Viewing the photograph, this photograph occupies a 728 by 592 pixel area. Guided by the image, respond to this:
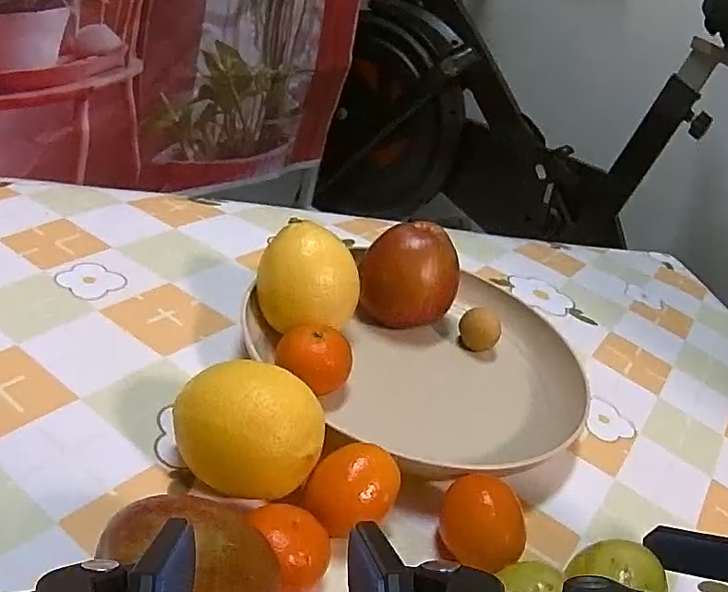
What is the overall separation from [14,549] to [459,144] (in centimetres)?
130.4

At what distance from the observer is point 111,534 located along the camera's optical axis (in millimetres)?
187

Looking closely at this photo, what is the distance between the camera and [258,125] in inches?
49.42

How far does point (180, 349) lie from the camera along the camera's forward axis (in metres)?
0.36

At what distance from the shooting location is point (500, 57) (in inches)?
61.54

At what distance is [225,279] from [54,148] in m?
0.64

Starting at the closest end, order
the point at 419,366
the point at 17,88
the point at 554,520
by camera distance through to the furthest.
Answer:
1. the point at 554,520
2. the point at 419,366
3. the point at 17,88

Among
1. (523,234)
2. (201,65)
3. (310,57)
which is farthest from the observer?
(523,234)

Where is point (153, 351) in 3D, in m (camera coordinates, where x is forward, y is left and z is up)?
(0.349, 0.109, -0.028)

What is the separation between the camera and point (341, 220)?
1.835 feet

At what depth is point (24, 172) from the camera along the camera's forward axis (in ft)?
2.91

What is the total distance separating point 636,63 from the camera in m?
1.37

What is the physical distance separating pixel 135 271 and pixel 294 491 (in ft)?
0.66

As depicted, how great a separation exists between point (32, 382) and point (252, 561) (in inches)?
6.85

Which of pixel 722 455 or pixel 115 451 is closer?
pixel 115 451

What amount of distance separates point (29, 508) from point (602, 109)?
4.825 feet

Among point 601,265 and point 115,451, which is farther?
point 601,265

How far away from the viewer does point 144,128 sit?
41.08 inches

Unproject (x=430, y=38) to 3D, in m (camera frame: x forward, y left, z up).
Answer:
(1.333, -0.144, 0.521)

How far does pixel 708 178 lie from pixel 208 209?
124.7 centimetres

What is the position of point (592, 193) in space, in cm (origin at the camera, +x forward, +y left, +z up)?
(125.7, -43.6, 19.9)

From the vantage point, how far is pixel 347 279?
0.37 metres

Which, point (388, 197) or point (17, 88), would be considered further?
point (388, 197)
